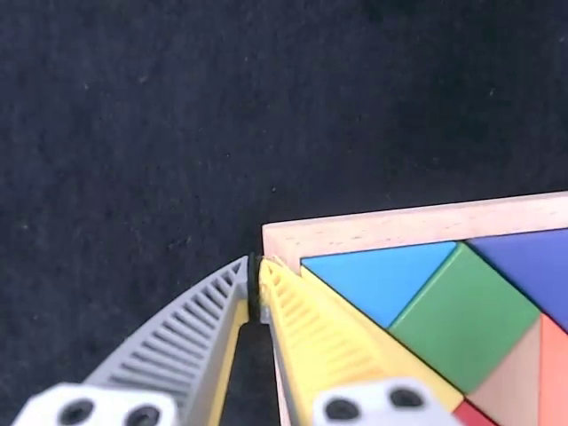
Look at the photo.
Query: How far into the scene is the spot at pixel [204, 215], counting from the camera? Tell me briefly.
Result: Looks like 12.1 centimeters.
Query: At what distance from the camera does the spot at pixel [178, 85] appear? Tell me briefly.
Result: Approximately 11.6 centimeters.
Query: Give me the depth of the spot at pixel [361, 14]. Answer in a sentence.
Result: I'd say 11.8 centimeters.
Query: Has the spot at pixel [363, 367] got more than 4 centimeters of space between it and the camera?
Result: Yes.
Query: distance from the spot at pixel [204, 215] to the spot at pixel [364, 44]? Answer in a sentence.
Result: It's about 6.9 centimeters.
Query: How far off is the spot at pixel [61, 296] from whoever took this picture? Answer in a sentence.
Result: It's 12.1 centimeters away.
